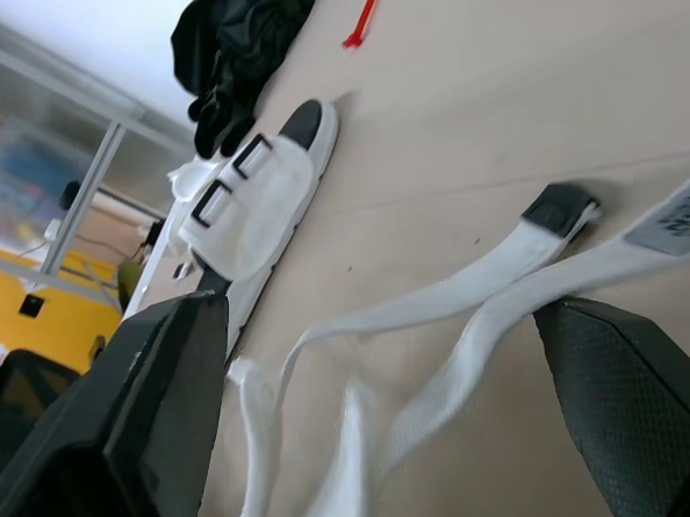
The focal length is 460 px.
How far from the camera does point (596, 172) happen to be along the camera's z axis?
0.481ft

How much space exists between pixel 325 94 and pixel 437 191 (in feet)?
0.800

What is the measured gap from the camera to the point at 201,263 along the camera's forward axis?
13.51 inches

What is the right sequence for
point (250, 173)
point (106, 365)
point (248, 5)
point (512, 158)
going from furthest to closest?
point (248, 5)
point (250, 173)
point (512, 158)
point (106, 365)

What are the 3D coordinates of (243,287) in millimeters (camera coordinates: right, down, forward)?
(-70, 20, 312)

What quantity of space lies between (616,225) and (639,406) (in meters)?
0.079

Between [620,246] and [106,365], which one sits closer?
[106,365]

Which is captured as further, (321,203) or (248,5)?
(248,5)

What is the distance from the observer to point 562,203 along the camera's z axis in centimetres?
14.6

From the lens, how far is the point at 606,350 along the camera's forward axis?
7.5 cm

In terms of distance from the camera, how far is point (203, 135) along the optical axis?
594 millimetres

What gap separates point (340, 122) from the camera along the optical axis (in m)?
0.363

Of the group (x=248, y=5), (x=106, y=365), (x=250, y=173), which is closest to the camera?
(x=106, y=365)

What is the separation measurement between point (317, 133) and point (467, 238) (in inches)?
7.32

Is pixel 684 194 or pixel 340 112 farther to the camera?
pixel 340 112

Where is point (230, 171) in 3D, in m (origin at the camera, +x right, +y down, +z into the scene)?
(-0.079, -0.060, 0.312)

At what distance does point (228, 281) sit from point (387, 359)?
169mm

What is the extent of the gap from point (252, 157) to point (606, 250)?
25.3 centimetres

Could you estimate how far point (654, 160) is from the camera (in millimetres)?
131

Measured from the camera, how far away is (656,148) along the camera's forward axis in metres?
0.132

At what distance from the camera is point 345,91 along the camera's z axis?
384mm

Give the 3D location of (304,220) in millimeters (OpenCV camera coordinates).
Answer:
(-30, -28, 333)
